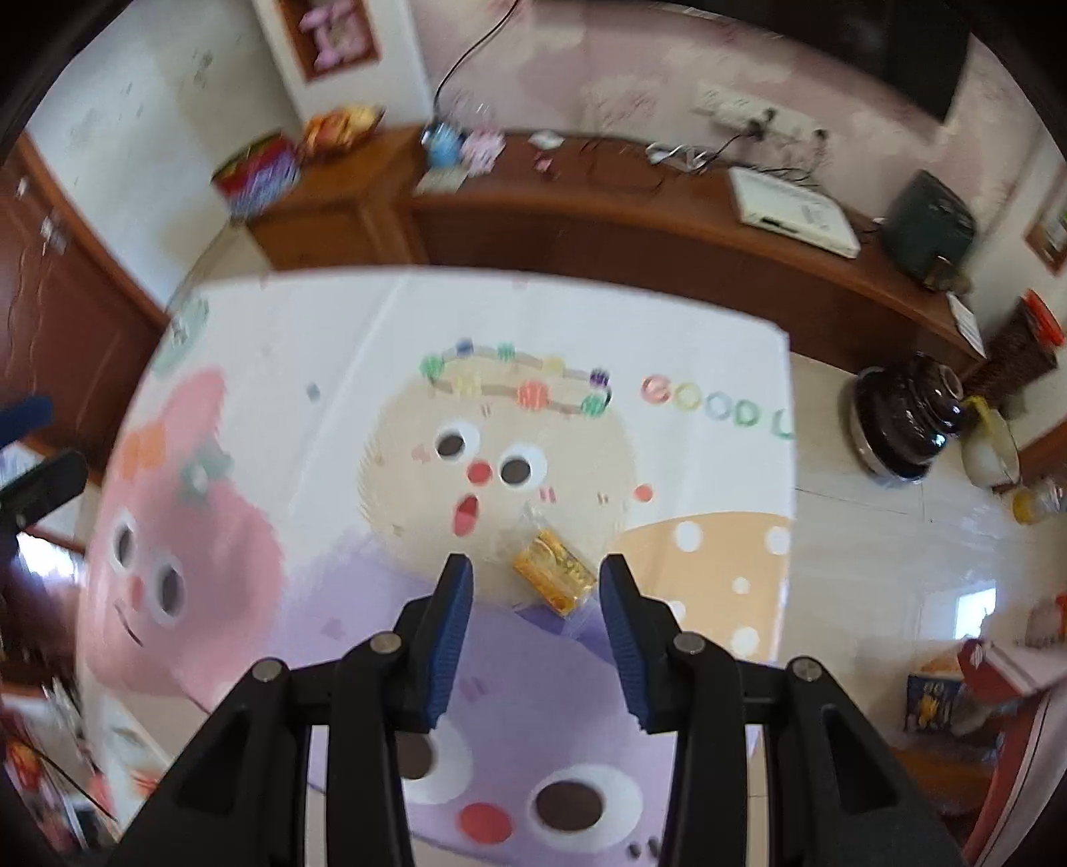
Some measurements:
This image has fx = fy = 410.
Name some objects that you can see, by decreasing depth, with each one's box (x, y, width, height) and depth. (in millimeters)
1. dark brown ceramic pot: [847, 368, 83, 116], 803 mm
2. brown wooden cabinet: [249, 128, 174, 143], 753 mm
3. yellow snack packet: [512, 516, 85, 101], 203 mm

